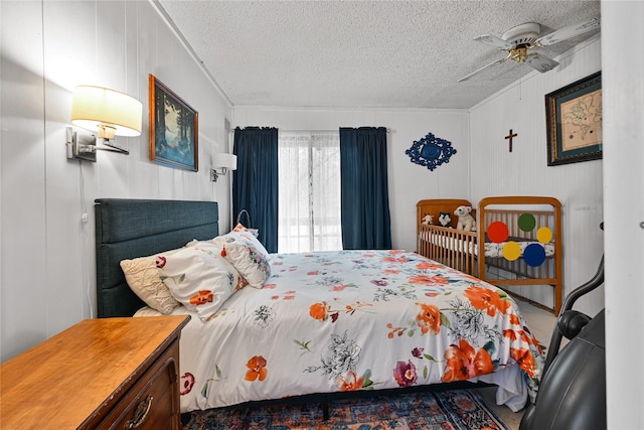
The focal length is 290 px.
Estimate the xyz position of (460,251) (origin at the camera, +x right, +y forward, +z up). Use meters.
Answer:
(1.43, 2.94, -0.37)

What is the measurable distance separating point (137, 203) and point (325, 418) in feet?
5.02

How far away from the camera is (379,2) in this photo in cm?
196

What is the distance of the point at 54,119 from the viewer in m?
1.13

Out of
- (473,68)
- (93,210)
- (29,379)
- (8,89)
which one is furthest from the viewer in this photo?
(473,68)

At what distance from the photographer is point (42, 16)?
1076 mm

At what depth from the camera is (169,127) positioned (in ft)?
6.71

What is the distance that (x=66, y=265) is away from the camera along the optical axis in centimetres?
118

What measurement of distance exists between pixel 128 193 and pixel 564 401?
6.30 ft

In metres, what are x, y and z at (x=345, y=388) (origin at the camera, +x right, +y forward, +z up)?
(0.12, 1.44, -0.87)

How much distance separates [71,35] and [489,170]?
4.22 meters

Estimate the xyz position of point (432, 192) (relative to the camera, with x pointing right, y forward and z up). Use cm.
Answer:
(161, 417, 32)

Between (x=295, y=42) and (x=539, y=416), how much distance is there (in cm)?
271

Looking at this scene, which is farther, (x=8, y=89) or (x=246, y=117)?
(x=246, y=117)

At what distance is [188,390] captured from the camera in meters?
1.35

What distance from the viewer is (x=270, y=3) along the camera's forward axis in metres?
1.95

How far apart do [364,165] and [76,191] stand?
3.26 metres

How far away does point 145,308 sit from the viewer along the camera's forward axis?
145cm

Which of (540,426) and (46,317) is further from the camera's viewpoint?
(46,317)

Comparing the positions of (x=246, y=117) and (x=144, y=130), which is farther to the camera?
(x=246, y=117)

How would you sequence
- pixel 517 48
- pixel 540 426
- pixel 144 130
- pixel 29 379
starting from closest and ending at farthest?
pixel 540 426, pixel 29 379, pixel 144 130, pixel 517 48

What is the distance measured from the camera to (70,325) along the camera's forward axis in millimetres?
1201

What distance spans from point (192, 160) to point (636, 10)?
102 inches
